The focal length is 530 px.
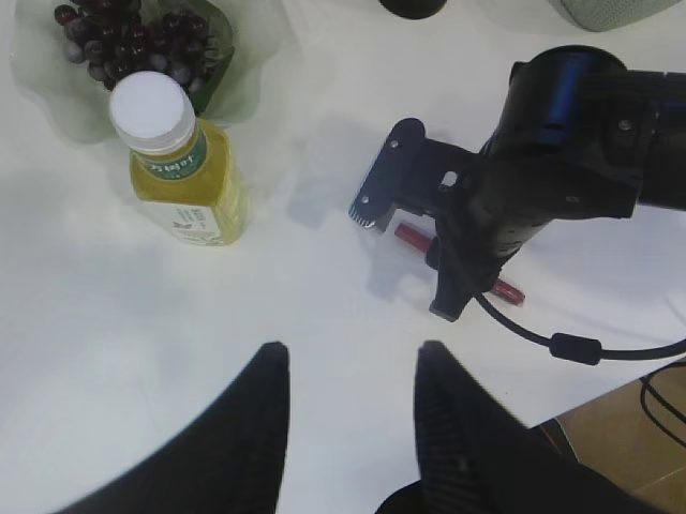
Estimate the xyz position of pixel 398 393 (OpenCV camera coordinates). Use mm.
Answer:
(46, 132, 451)

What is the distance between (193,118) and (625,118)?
0.214m

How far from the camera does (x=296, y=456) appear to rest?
43.3 centimetres

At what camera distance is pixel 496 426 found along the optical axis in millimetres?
83

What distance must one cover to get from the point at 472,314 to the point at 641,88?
0.908 feet

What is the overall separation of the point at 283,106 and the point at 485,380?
1.020 ft

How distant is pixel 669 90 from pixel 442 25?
350 millimetres

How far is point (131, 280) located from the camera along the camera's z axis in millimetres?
453

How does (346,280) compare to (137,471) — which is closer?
(137,471)

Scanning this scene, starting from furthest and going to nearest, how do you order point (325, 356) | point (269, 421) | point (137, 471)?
point (325, 356) → point (269, 421) → point (137, 471)

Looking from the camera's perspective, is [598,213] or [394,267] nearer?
[598,213]

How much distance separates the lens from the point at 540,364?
46.8 cm

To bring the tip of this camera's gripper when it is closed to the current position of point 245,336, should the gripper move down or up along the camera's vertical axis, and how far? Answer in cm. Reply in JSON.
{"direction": "down", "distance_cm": 5.2}

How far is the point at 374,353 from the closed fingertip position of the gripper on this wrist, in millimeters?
344

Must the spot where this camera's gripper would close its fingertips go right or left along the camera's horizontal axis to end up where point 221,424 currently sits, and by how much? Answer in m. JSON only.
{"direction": "left", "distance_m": 0.022}

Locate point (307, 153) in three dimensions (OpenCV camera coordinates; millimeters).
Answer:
(-35, -80, 494)

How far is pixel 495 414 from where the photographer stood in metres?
0.086

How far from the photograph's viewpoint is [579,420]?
1276 mm

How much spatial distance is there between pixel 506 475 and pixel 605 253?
48.3cm

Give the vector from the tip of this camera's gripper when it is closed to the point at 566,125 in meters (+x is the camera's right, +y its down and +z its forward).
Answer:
(0.098, -0.083, 0.118)

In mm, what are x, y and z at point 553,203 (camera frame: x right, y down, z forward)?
(102, -17, 257)

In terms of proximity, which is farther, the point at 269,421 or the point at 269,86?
the point at 269,86

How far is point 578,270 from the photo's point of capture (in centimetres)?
49.1

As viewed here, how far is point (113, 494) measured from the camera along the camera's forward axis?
0.065m

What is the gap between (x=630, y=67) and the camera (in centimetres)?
54.7

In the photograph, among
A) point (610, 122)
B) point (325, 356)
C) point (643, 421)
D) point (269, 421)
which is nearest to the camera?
point (269, 421)

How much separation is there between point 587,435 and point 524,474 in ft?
4.582
